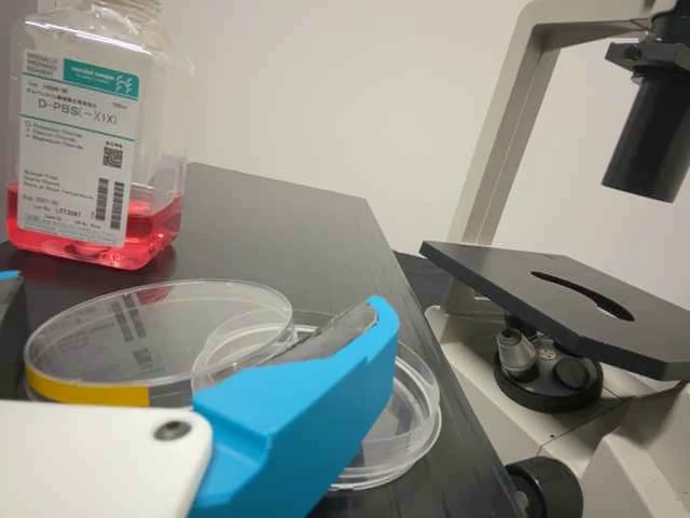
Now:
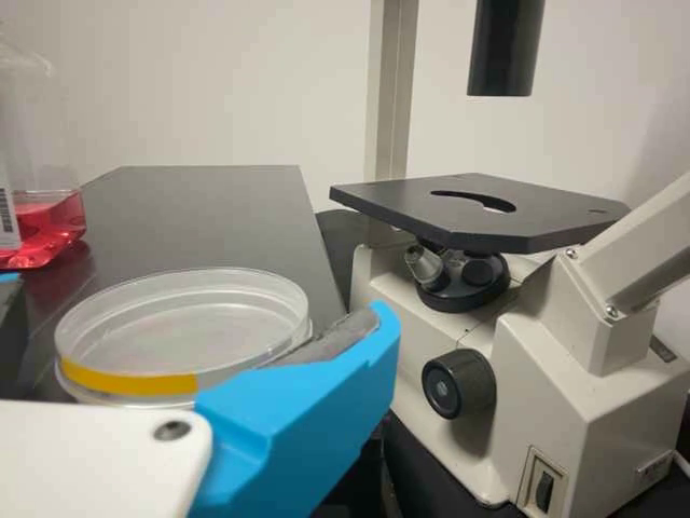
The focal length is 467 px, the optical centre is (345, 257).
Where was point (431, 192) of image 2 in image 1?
[532, 272]
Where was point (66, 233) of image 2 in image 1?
[161, 235]
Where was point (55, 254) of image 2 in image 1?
[152, 256]
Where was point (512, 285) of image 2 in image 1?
[604, 395]
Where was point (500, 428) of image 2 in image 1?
out of view
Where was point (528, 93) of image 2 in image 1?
[672, 200]
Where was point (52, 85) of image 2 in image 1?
[191, 86]
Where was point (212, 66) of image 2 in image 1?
[296, 83]
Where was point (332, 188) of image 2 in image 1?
[424, 243]
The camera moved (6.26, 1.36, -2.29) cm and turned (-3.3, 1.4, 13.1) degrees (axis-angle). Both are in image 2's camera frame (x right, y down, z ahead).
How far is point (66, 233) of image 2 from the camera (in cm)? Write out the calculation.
Same point in image 1: (161, 235)
Lens distortion: small
With the camera's turn undone = (161, 235) rotated by (3.3, -1.4, -13.1) degrees = (144, 252)
Disparity in x = 144 − 66 = 78 px
Pixels from centre = 144 − 345 = -201 px
Depth = (focal length × move right − pixels from centre × move ahead) ÷ disparity = (467 × 6.26 − (-201) × (-2.29)) ÷ 78 = (2923.42 − 460.29) ÷ 78 = 2463.13 ÷ 78 = 31.6 cm
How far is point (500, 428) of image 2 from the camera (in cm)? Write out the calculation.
Same point in image 1: out of view, so can't triangulate
Depth by eye ≈ 32.0 cm
